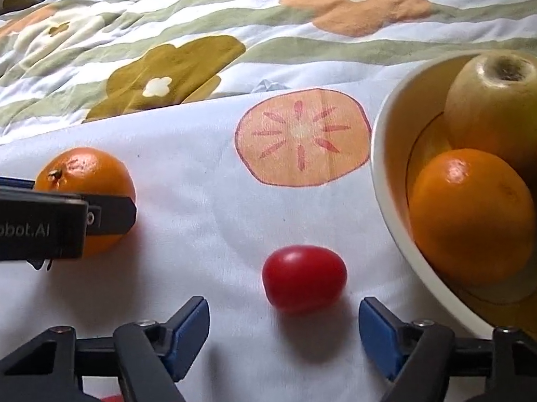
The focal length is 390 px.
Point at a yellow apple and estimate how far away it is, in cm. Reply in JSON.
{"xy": [504, 102], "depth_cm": 14.7}
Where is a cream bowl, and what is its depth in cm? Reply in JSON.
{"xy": [390, 185], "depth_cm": 16.1}
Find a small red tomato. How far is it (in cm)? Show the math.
Location: (304, 278)
Edge pixels: (262, 280), (347, 280)
Apparent size = 347 − 262 = 85 px
True size ≈ 3.6 cm
Distance = focal length × true size ÷ apparent size = 390 × 3.6 ÷ 85 = 16.5 cm
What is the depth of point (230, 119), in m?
0.246
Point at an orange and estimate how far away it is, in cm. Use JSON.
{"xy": [88, 175], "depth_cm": 17.6}
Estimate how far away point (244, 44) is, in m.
0.604
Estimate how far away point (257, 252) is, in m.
0.190
